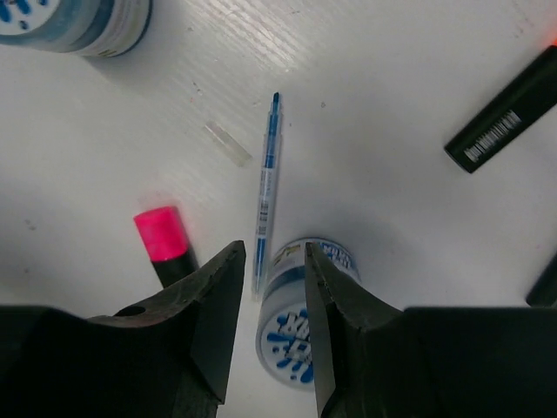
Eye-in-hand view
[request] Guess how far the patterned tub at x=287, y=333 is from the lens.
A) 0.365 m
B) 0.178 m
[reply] B
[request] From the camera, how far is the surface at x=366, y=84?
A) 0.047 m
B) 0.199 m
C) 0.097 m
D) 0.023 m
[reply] B
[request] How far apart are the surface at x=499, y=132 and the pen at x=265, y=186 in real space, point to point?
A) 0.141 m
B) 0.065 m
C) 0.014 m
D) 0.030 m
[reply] A
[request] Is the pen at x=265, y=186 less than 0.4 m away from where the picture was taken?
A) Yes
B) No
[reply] A
